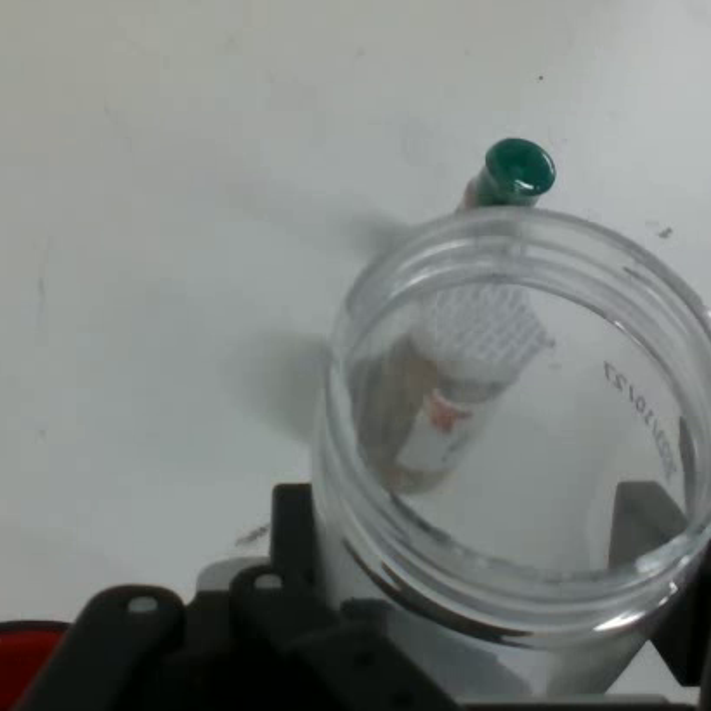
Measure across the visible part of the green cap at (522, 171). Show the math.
Actual size ≈ 3.7 cm
Edges: (482, 171), (554, 171)
Apparent size = 554 - 482 = 72 px
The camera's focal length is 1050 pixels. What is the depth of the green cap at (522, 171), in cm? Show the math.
Depth = focal length * actual size / apparent size = 1050 * 3.7 / 72 = 54.0 cm
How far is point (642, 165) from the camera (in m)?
0.70
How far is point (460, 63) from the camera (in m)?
0.71
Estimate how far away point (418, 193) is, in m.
0.64
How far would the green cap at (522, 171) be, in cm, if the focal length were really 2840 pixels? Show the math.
Depth = focal length * actual size / apparent size = 2840 * 3.7 / 72 = 145.9 cm
